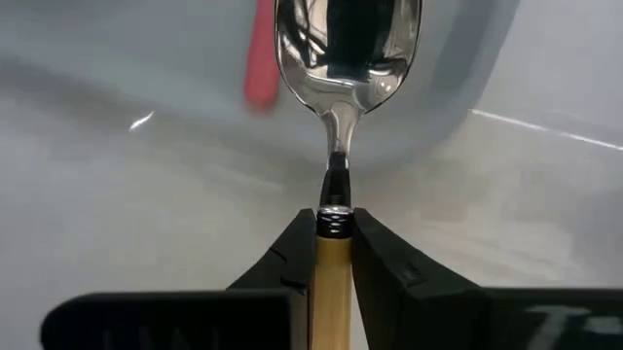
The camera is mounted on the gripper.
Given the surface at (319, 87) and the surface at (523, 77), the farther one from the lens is the surface at (523, 77).
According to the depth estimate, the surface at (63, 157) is 22.8 centimeters from the camera.
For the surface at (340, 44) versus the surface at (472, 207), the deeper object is the surface at (472, 207).
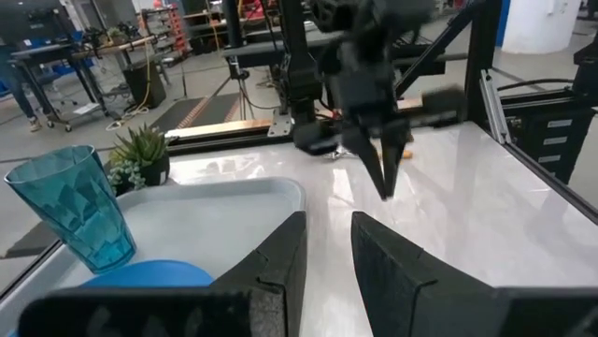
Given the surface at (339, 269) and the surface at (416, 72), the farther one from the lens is the surface at (416, 72).
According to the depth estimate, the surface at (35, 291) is 38.1 centimeters from the camera.
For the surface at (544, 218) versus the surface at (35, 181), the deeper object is the surface at (544, 218).
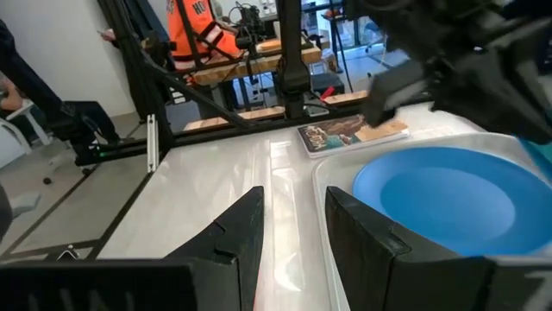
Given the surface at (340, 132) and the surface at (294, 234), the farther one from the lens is the surface at (340, 132).
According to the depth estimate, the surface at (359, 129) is 66.4 centimeters from the camera.
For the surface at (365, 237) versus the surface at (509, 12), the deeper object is the surface at (509, 12).
